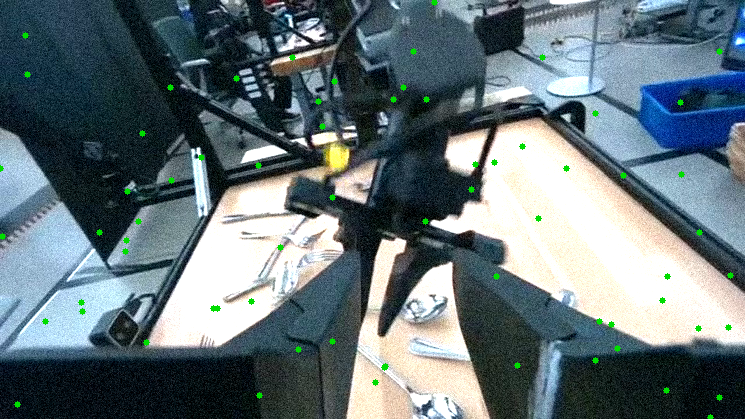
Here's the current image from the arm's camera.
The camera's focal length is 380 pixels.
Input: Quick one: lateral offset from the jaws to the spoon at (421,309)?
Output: Right 48 millimeters.
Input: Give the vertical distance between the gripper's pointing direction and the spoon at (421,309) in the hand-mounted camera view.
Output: Down 210 millimeters.
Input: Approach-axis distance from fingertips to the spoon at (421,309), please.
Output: 275 millimeters.
